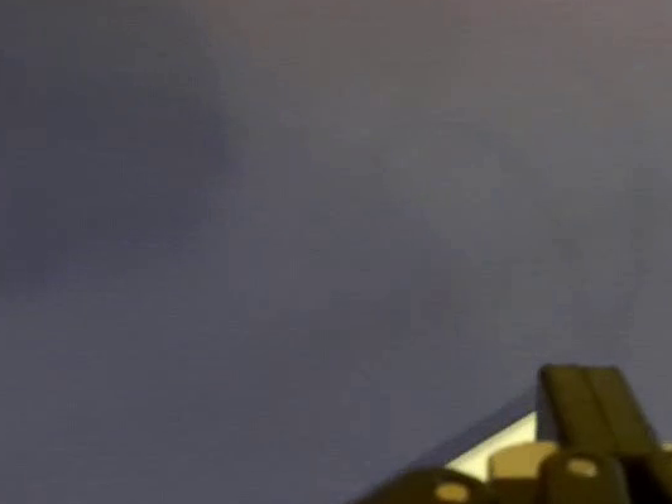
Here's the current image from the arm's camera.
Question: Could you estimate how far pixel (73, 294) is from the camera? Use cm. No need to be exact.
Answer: 31cm

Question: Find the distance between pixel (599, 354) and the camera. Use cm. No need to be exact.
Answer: 31cm

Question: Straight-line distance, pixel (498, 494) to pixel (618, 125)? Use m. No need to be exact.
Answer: 0.30m

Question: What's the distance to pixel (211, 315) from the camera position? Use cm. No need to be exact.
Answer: 31cm

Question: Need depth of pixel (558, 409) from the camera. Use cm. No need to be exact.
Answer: 14cm

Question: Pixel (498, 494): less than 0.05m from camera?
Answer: no

